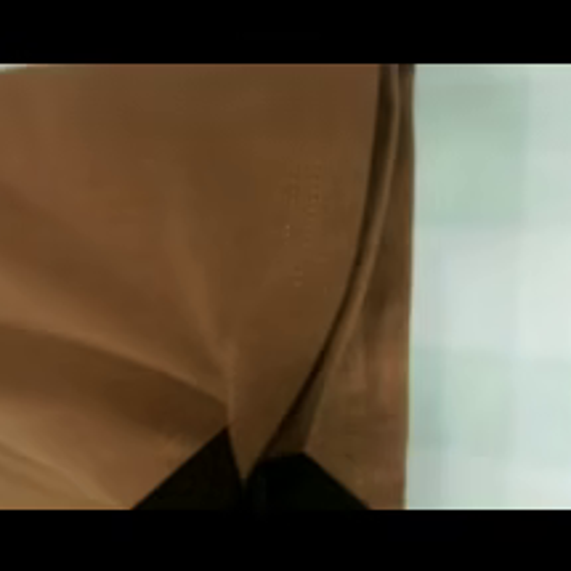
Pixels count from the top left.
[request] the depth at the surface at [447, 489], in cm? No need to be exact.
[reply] approx. 23 cm
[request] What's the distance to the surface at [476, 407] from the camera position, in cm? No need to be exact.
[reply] approx. 21 cm
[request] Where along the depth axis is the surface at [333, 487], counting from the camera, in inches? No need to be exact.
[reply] approx. 6 in
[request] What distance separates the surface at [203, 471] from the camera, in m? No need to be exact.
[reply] approx. 0.15 m
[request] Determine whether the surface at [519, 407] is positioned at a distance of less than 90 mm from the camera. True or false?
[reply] false
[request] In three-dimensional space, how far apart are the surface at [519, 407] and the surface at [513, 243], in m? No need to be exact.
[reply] approx. 0.06 m
